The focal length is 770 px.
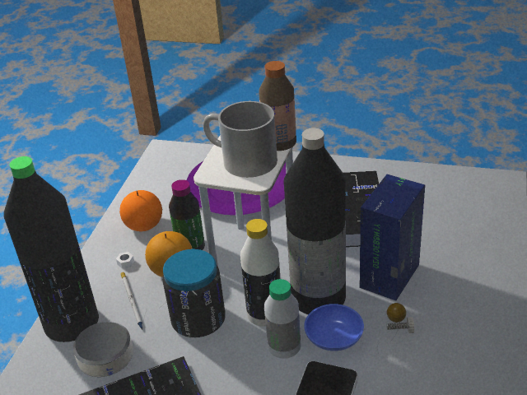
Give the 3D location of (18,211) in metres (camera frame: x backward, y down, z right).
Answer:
(-1.055, 0.020, -0.335)

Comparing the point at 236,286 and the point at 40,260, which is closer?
the point at 40,260

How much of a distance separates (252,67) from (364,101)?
553mm

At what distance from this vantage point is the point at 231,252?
1.339 meters

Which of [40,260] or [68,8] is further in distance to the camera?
[68,8]

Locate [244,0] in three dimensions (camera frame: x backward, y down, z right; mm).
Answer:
(-3856, -987, -97)

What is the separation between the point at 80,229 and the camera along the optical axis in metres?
2.504

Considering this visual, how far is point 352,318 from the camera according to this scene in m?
1.180

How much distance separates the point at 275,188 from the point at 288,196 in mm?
373

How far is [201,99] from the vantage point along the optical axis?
10.194 ft

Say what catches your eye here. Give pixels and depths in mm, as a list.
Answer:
- bottle (258, 269): 1123 mm

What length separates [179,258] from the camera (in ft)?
3.810

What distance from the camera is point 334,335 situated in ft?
3.829

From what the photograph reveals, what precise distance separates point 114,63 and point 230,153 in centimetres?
240.5

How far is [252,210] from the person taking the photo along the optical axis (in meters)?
1.406

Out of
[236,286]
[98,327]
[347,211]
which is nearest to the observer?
[98,327]

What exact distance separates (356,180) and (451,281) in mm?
279

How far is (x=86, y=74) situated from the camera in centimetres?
334.6
